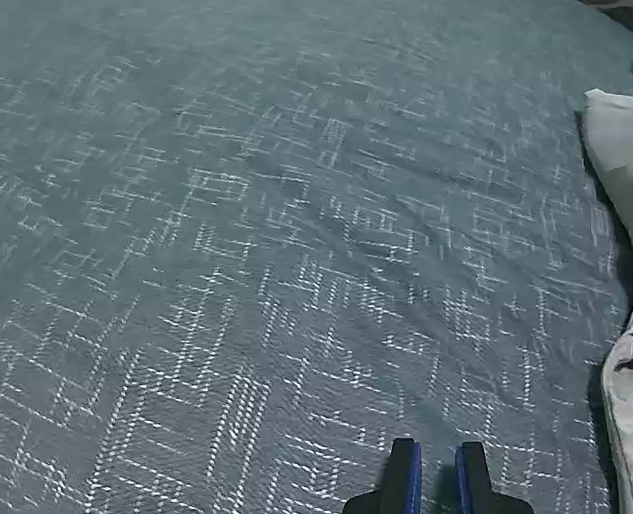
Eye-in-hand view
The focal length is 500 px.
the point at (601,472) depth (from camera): 5 inches
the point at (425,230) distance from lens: 8 inches
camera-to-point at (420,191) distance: 9 inches
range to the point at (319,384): 6 inches
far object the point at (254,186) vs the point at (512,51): The point at (512,51)
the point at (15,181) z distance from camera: 7 inches
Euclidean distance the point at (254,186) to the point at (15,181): 4 inches
